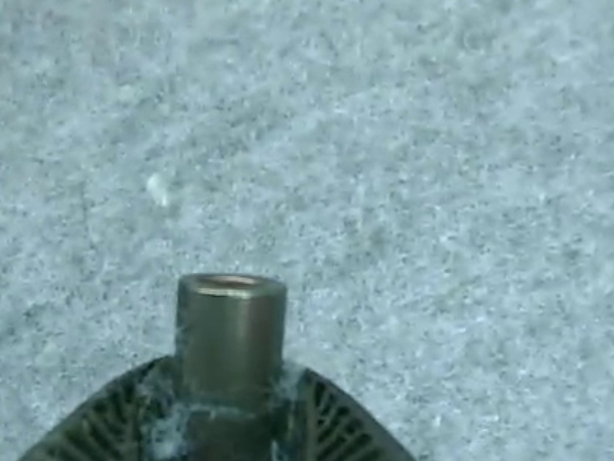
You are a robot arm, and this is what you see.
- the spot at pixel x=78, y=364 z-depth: 179 millimetres
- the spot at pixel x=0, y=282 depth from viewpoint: 182 millimetres
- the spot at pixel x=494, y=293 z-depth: 177 millimetres
